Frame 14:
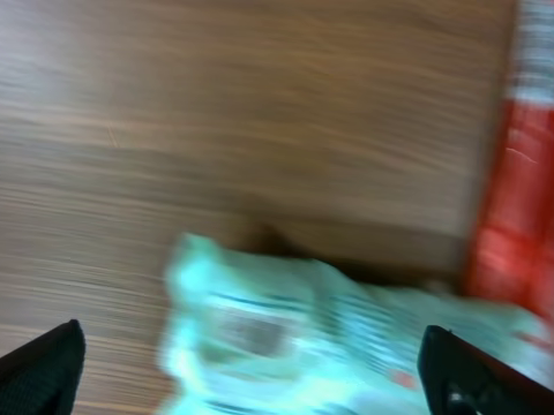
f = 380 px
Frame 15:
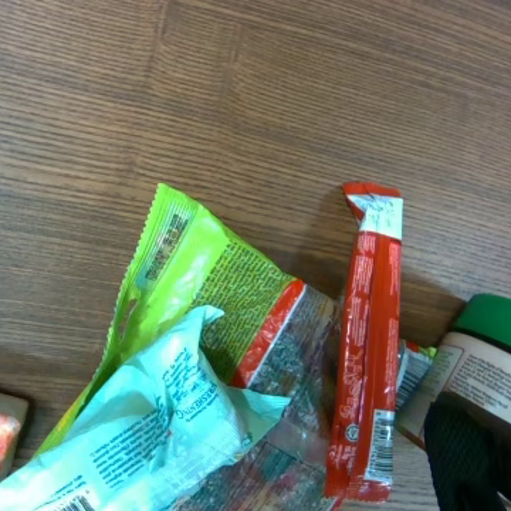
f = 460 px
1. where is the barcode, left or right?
right
